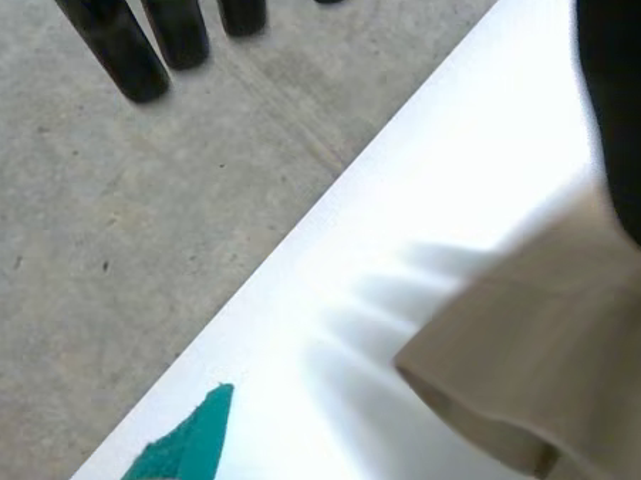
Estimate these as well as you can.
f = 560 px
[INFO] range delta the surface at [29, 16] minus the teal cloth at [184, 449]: 16 cm
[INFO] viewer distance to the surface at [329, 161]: 54 cm
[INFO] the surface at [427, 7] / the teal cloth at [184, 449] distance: 48 cm
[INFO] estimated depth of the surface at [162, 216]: 50 cm
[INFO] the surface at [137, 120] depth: 48 cm
